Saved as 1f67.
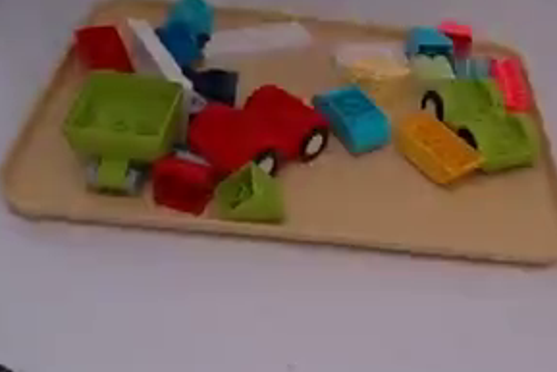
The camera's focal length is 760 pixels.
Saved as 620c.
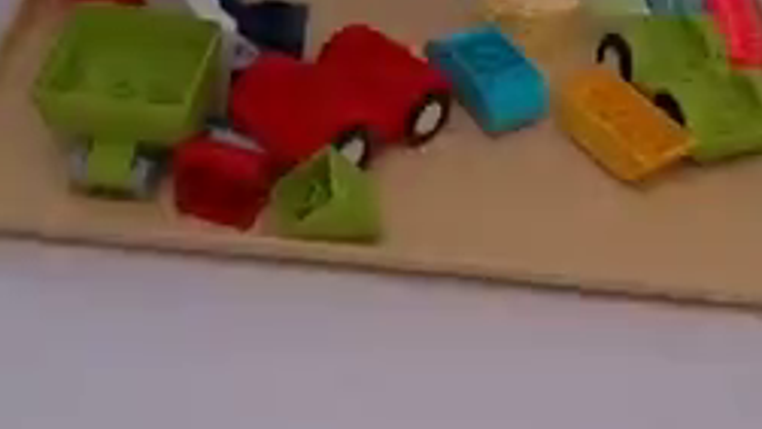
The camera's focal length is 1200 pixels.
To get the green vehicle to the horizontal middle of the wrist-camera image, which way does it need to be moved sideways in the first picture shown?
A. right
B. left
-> A.
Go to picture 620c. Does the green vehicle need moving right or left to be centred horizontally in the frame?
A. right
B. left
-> A.
